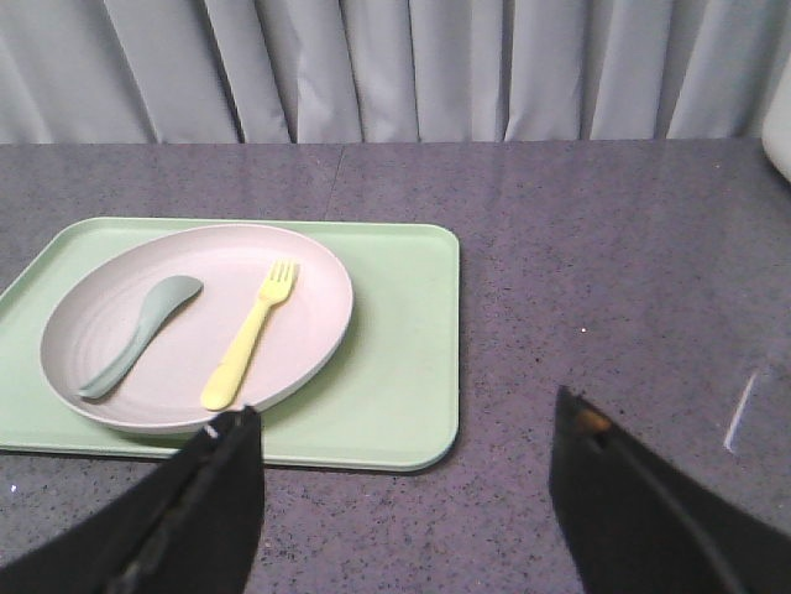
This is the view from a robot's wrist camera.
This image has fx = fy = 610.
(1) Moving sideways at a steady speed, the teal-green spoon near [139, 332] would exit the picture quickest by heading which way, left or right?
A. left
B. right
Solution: A. left
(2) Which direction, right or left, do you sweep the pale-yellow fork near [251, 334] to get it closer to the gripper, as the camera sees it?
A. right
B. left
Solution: A. right
